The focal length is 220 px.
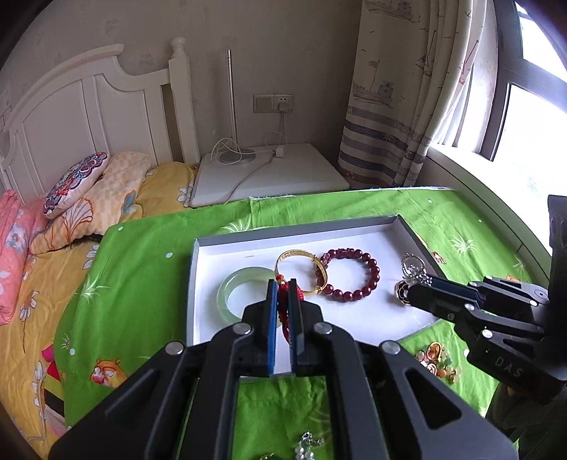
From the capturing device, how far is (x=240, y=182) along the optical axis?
2.293 ft

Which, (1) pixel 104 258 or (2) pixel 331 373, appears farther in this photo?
(1) pixel 104 258

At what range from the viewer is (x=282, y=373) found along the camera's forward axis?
14.6 cm

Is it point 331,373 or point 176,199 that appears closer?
point 331,373

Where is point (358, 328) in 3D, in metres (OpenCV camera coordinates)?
(0.079, 0.099, 0.202)

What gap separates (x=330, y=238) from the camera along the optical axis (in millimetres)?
295

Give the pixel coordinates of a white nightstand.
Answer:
(284, 173)

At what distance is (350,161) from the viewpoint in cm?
75.3

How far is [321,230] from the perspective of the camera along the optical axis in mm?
288

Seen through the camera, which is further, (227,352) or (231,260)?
(231,260)

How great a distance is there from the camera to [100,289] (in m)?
0.218

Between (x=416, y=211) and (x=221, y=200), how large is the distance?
524mm

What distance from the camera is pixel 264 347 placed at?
0.240ft

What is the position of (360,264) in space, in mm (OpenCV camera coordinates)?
(100, 41, 265)

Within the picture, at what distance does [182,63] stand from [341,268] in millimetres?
892

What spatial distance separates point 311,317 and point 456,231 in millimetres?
398

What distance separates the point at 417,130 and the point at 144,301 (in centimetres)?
71.2

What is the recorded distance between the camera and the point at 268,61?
2.305ft

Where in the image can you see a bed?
(53,248)
